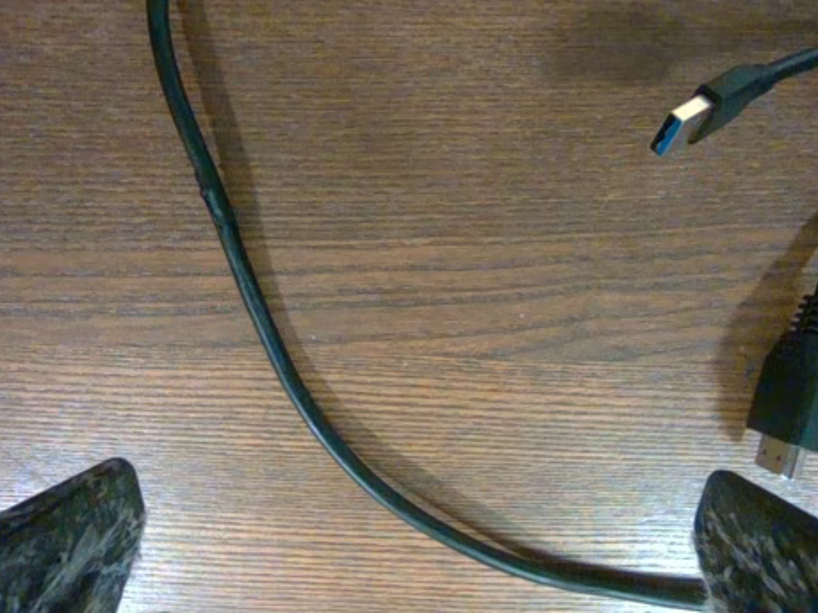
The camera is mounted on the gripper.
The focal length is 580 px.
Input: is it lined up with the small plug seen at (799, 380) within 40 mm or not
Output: No
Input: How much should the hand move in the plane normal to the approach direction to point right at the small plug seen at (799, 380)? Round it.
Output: Right: 10 cm, down: 2 cm
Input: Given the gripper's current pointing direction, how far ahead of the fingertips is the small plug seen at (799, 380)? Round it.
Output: 6 cm
